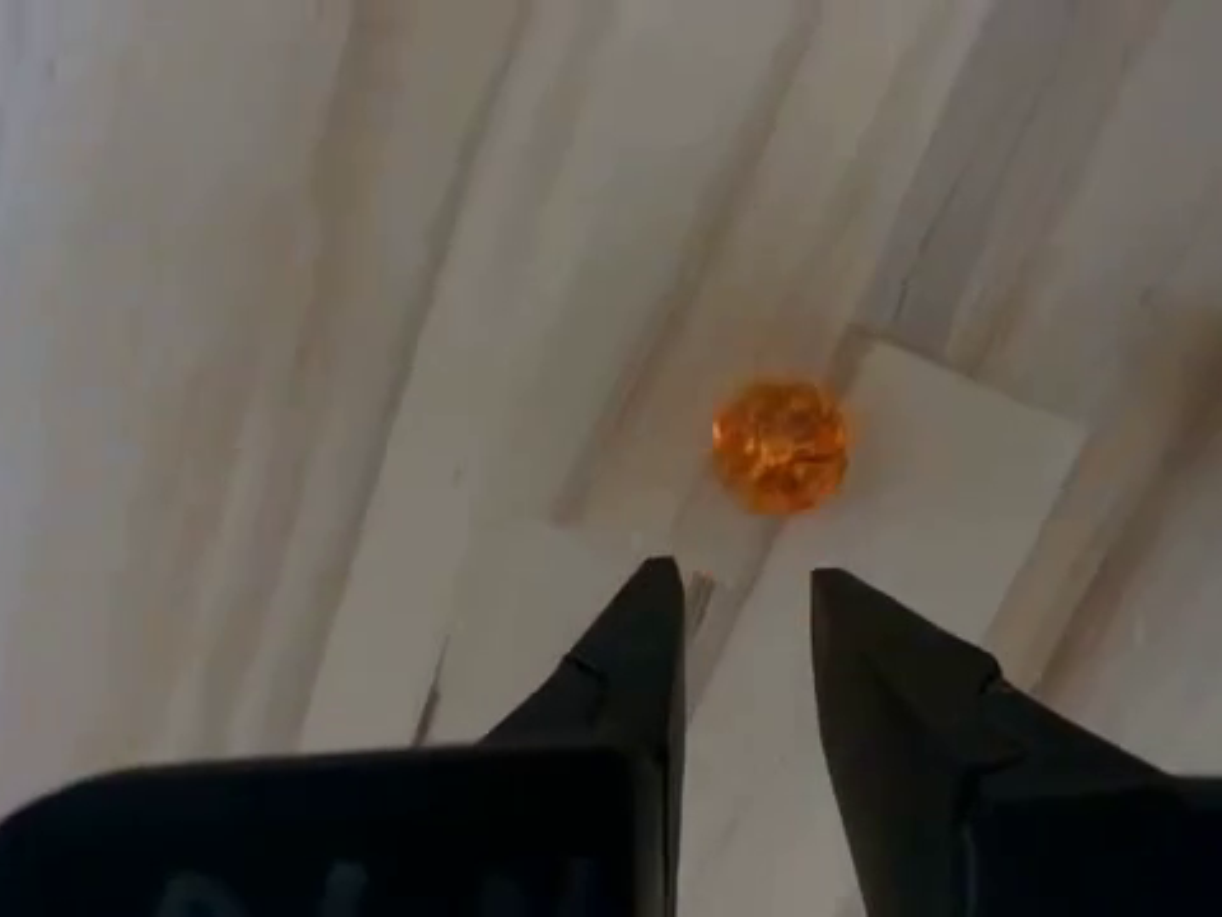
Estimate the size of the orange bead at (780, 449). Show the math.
Real span ≈ 2.2 cm
Endpoints: (780, 380), (780, 513)
Span in the image = 513 − 380 = 133 px
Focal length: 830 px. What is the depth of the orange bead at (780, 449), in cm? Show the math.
Distance = focal length × real span ÷ span in the image = 830 × 2.2 ÷ 133 = 13.7 cm
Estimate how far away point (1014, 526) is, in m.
0.14
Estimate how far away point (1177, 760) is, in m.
0.16
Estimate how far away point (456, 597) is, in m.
0.15
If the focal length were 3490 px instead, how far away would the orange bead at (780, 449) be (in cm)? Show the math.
Distance = focal length × real span ÷ span in the image = 3490 × 2.2 ÷ 133 = 57.7 cm
